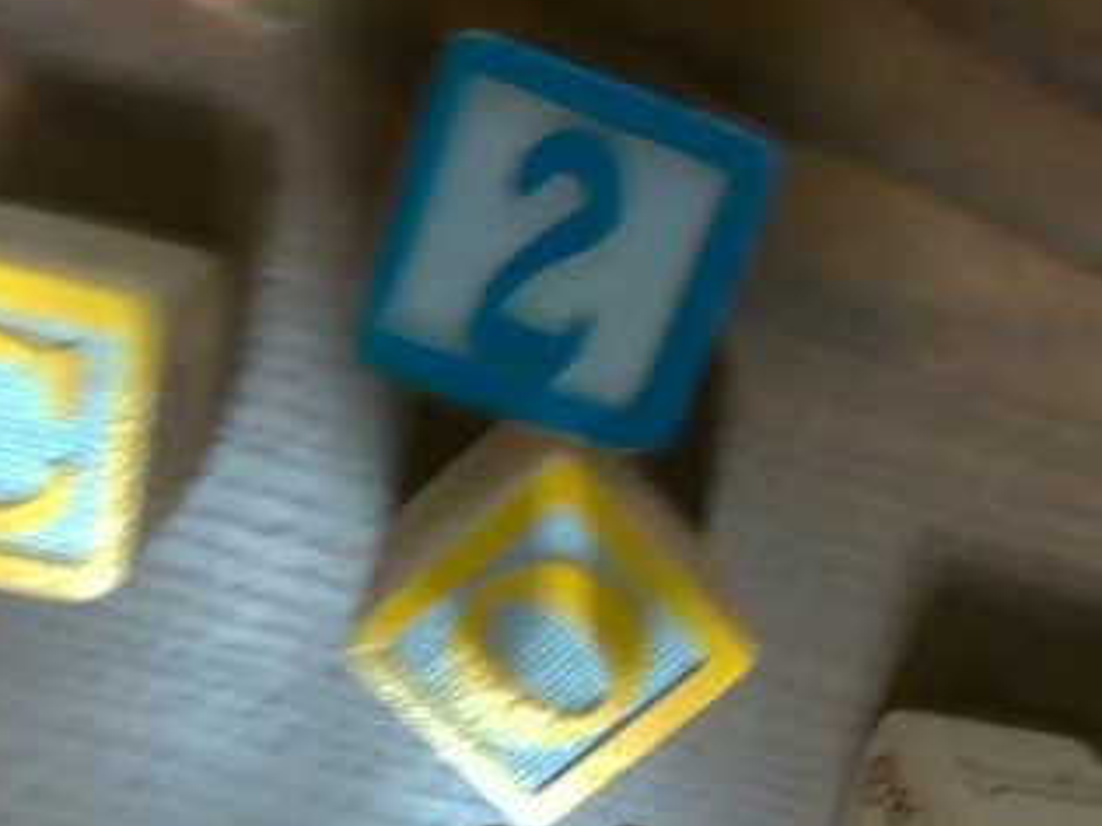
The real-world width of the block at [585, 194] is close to 3.0 cm.
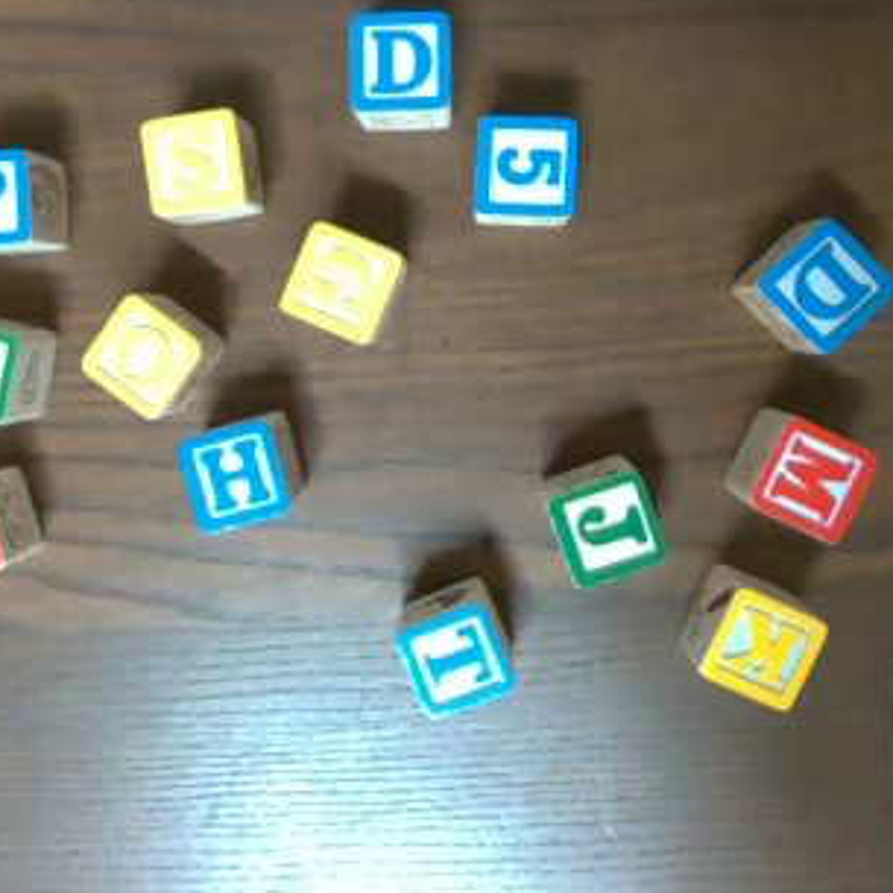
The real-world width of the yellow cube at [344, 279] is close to 3.1 cm.
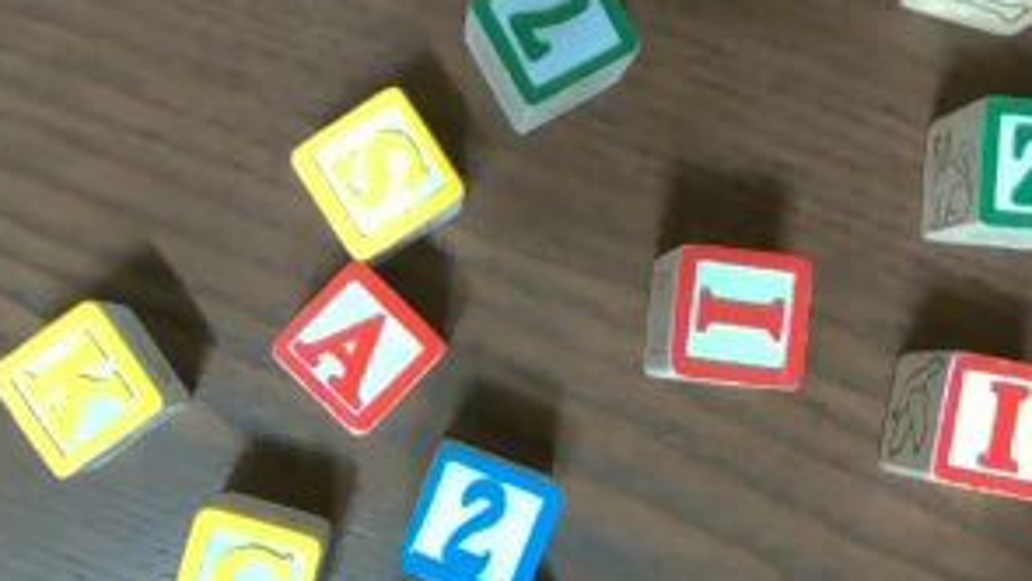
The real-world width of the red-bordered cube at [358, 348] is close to 2.9 cm.
